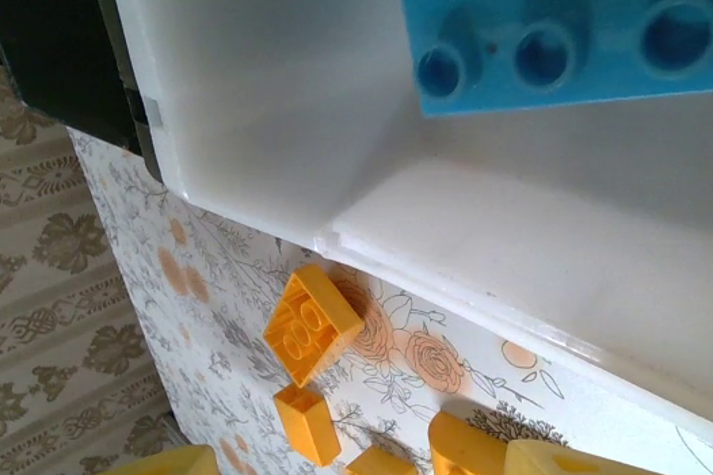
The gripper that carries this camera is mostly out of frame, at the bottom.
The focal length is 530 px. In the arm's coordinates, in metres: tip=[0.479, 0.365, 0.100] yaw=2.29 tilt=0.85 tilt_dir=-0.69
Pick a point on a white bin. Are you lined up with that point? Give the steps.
White bin: pixel (283, 102)
Spot straight below the gripper: (585, 286)
Offset right in the image: about -0.053 m
Offset up in the image: about 0.049 m
Image right, in the arm's axes = (cos(yaw), sin(yaw)) = (cos(2.29), sin(2.29)) = (-0.659, 0.752)
Image up, in the arm's axes = (-sin(yaw), cos(yaw)) = (-0.752, -0.659)
Move = offset right * image right + offset up * image up = -0.053 * (-0.659, 0.752) + 0.049 * (-0.752, -0.659) = (-0.002, -0.072) m
Target = tip + move = (0.479, 0.365) + (-0.002, -0.072) = (0.477, 0.293) m
Length of the move = sqrt((-0.002)^2 + (-0.072)^2) = 0.072 m
Lined up (within 0.02 m)? 0.072 >= 0.02, so no
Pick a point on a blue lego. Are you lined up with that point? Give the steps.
Blue lego: pixel (569, 21)
Spot straight below the gripper: (585, 286)
Offset right in the image: about 0.007 m (measured in the arm's xy plane; from this camera angle, the point appears left of the landing spot)
Offset up in the image: about 0.069 m
Image right, in the arm's axes = (cos(yaw), sin(yaw)) = (cos(2.29), sin(2.29)) = (-0.659, 0.752)
Image up, in the arm's axes = (-sin(yaw), cos(yaw)) = (-0.752, -0.659)
Move = offset right * image right + offset up * image up = 0.007 * (-0.659, 0.752) + 0.069 * (-0.752, -0.659) = (-0.057, -0.040) m
Target = tip + move = (0.479, 0.365) + (-0.057, -0.040) = (0.422, 0.325) m
Length of the move = sqrt((-0.057)^2 + (-0.040)^2) = 0.070 m
Lined up (within 0.02 m)? 0.070 >= 0.02, so no
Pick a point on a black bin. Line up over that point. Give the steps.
Black bin: pixel (39, 34)
Spot straight below the gripper: (585, 286)
Offset right in the image: about -0.176 m
Offset up in the image: about 0.052 m
Image right, in the arm's axes = (cos(yaw), sin(yaw)) = (cos(2.29), sin(2.29)) = (-0.659, 0.752)
Image up, in the arm's axes = (-sin(yaw), cos(yaw)) = (-0.752, -0.659)
Move = offset right * image right + offset up * image up = -0.176 * (-0.659, 0.752) + 0.052 * (-0.752, -0.659) = (0.077, -0.167) m
Target = tip + move = (0.479, 0.365) + (0.077, -0.167) = (0.556, 0.198) m
Length of the move = sqrt(0.077^2 + (-0.167)^2) = 0.184 m
Lined up before moving (within 0.02 m)? 0.184 >= 0.02, so no
